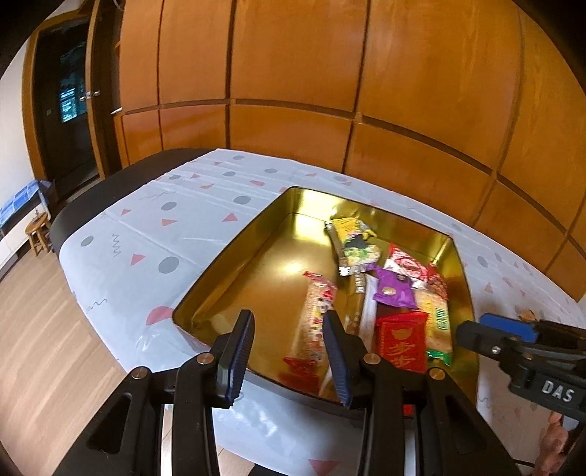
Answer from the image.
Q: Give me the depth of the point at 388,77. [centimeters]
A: Around 35.4 centimetres.
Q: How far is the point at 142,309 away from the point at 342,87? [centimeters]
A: Around 59.1 centimetres.
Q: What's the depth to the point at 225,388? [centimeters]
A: Around 6.5 centimetres.
